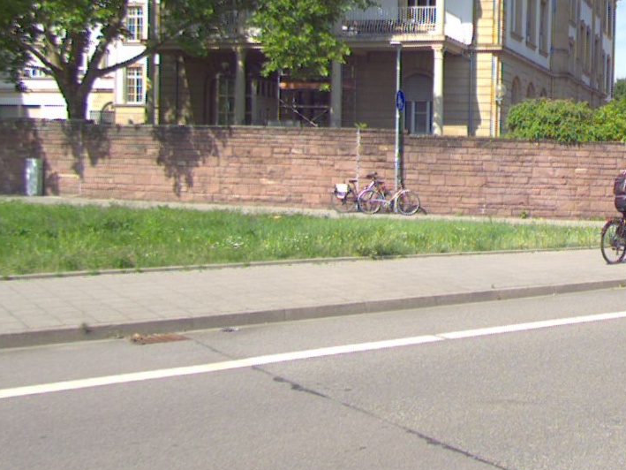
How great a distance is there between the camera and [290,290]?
10.6 meters

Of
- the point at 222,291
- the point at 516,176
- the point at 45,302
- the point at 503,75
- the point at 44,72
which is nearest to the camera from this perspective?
the point at 45,302

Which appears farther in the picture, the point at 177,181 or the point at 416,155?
the point at 177,181

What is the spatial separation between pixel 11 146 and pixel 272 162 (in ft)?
30.6

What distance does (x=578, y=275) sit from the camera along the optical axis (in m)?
12.3

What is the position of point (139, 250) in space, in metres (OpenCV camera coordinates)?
(-2.39, 0.20, 13.26)

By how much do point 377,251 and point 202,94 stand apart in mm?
29969

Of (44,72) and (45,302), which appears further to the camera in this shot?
(44,72)

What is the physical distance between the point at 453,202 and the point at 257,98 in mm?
16026

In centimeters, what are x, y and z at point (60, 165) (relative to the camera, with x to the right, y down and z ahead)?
(-765, -214, 2947)

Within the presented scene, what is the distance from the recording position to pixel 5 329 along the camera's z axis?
8419 millimetres

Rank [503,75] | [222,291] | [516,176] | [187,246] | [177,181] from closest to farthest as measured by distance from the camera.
[222,291], [187,246], [516,176], [177,181], [503,75]

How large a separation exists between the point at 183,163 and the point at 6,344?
19320 mm

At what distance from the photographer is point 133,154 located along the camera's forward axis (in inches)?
1111

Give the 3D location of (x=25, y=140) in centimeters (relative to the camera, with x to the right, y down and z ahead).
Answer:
(-886, -296, 3010)

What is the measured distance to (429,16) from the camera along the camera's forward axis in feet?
123

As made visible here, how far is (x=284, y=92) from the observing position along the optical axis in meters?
40.3

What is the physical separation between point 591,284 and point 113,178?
1954 cm

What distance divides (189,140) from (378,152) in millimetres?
5890

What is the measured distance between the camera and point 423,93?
124 feet

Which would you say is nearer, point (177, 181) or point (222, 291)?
point (222, 291)

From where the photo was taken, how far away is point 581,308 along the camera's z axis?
32.7 ft

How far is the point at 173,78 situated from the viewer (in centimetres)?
4286
